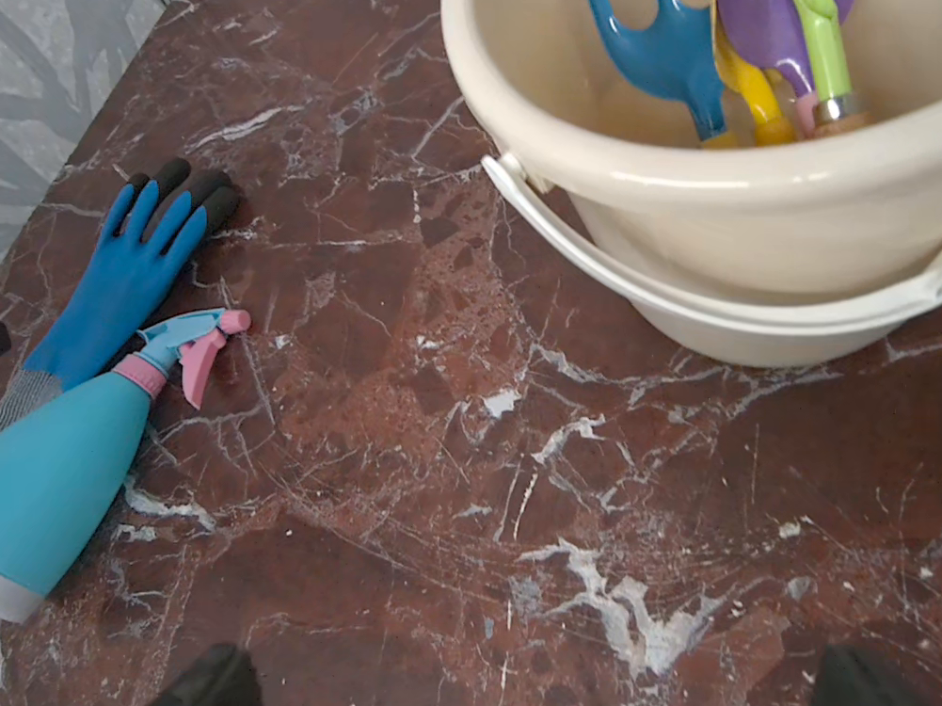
> how far do the fingers have to go forward to get to the blue fork seen at <662, 55>
Measure in mm.
238
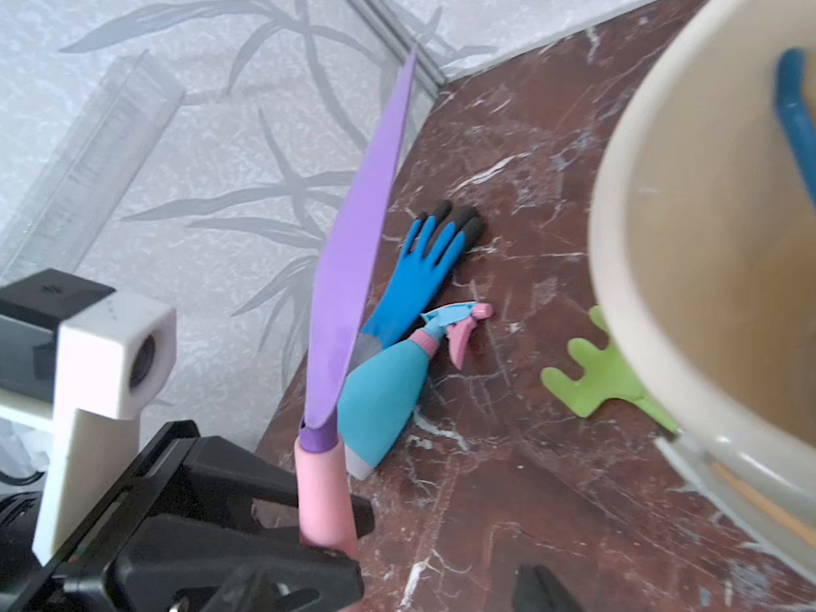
> how far do the fingers have to go forward to get to the purple trowel seen at <344, 271>
Measure in mm.
54
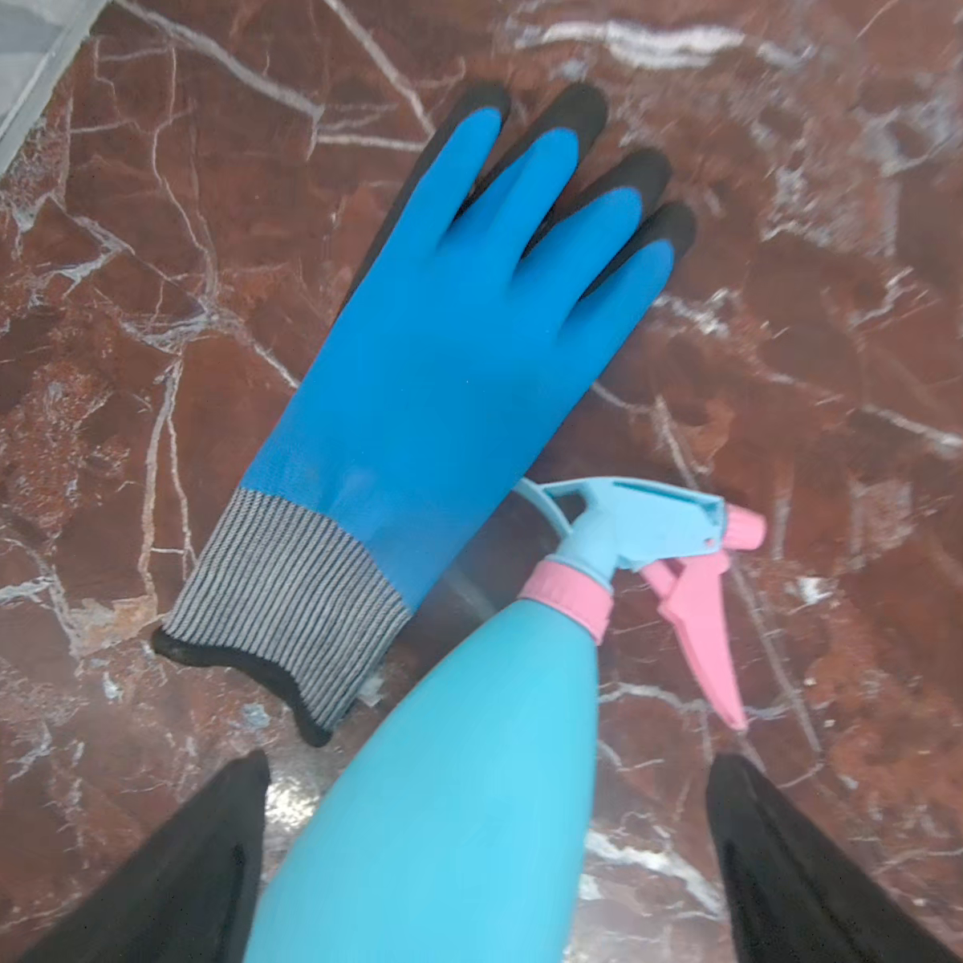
> how far do the fingers have to go forward to get to the pink nozzle seen at <745, 526>
Measure in mm.
107
